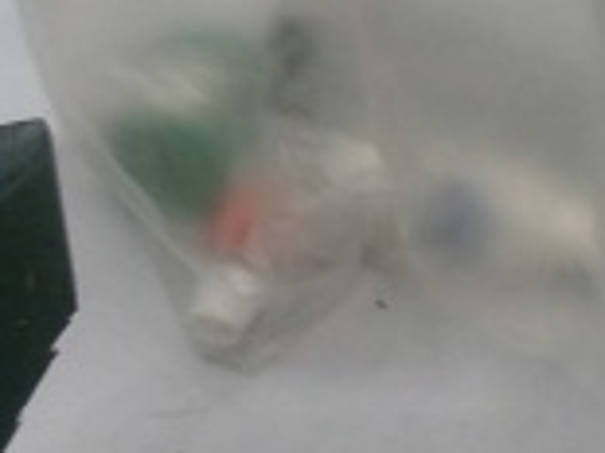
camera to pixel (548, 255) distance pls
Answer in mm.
Around 228 mm.

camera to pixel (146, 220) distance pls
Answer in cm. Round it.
Around 24 cm.

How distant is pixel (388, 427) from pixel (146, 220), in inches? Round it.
Around 4 in.

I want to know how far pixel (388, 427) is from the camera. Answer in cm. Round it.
Around 20 cm.

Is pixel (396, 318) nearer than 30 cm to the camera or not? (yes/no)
Yes.

